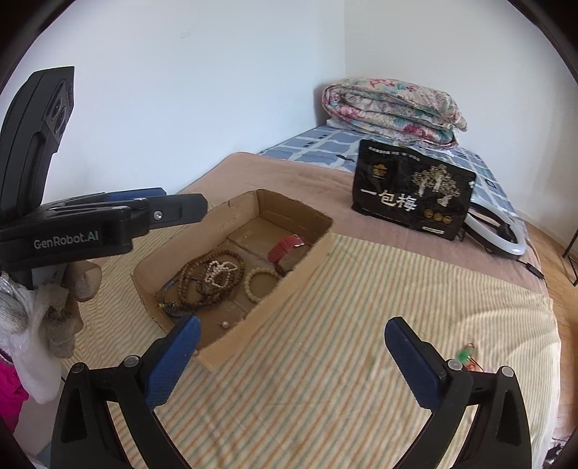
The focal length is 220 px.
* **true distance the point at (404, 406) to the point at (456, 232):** 334 mm
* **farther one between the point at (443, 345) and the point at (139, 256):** the point at (139, 256)
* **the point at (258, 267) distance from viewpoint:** 327 mm
